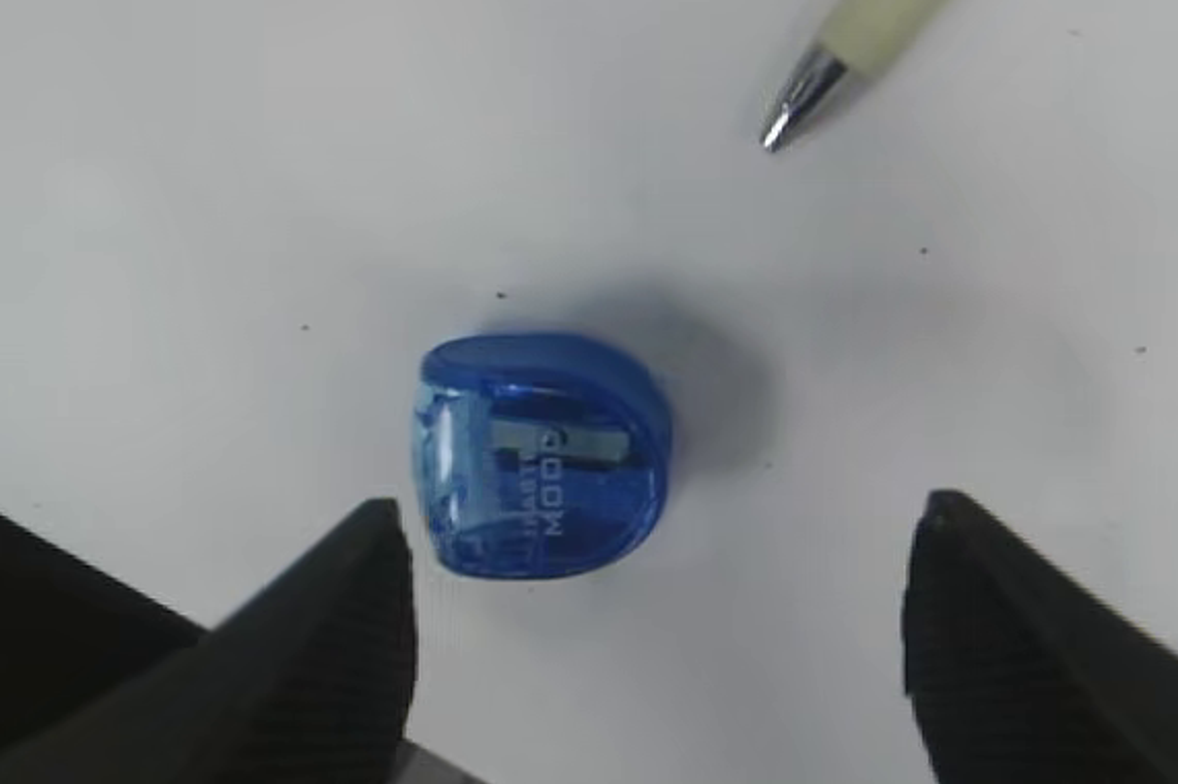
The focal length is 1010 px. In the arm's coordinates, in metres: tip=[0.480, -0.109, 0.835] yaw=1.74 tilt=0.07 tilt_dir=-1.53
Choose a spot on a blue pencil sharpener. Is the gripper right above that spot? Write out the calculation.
Blue pencil sharpener: at (543, 432)
Going straight down, the gripper lands at: (669, 350)
Offset right in the picture ≈ -0.018 m
Offset up in the picture ≈ -0.005 m
Picture right, in the arm's axes = (cos(yaw), sin(yaw)) = (cos(1.74), sin(1.74)) = (-0.168, 0.986)
Picture up, in the arm's axes = (-sin(yaw), cos(yaw)) = (-0.986, -0.168)
Move = offset right × picture right + offset up × picture up = -0.018 × (-0.168, 0.986) + (-0.005) × (-0.986, -0.168) = (0.008, -0.017) m
Goal = tip + move = (0.480, -0.109) + (0.008, -0.017) = (0.488, -0.126) m
Length of the move = √(0.008² + (-0.017)²) = 0.019 m
Lined up (within 0.02 m)? 0.019 < 0.02, so yes
